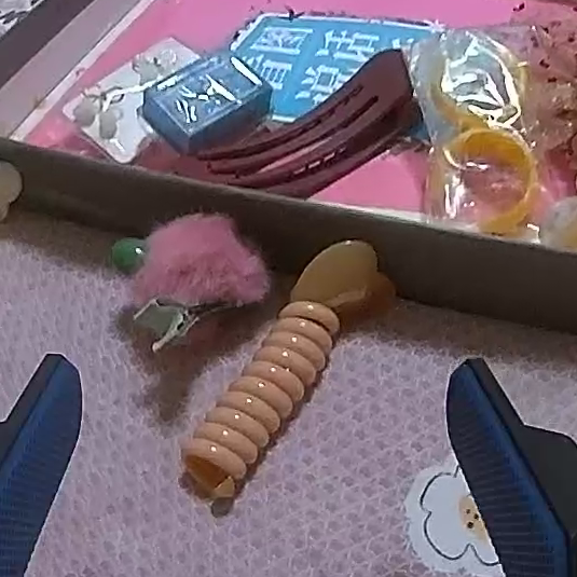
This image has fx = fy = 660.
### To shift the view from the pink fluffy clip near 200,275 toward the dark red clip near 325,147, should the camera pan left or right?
Right.

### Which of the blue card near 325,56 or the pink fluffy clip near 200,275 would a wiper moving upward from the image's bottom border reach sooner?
The pink fluffy clip.

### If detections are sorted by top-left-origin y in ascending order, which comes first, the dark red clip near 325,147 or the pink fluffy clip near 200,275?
The dark red clip.

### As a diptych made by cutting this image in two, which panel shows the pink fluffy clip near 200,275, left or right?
Left.

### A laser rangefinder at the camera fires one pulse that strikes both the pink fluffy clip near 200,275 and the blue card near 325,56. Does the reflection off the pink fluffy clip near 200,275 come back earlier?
Yes.

